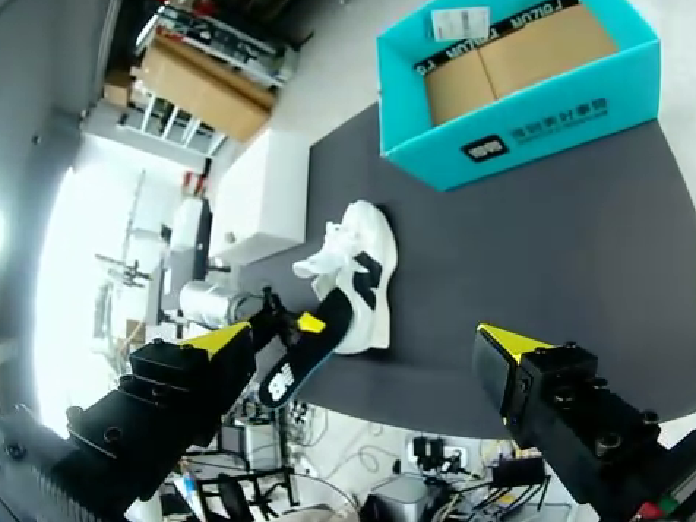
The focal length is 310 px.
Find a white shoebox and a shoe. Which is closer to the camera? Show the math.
White shoebox: pixel (258, 222), depth ~ 70.0 cm
Shoe: pixel (356, 259), depth ~ 54.0 cm
Comparison: 54.0 < 70.0
Closer to the camera: shoe
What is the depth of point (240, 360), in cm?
9.8
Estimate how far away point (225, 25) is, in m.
2.760
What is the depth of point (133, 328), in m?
3.216
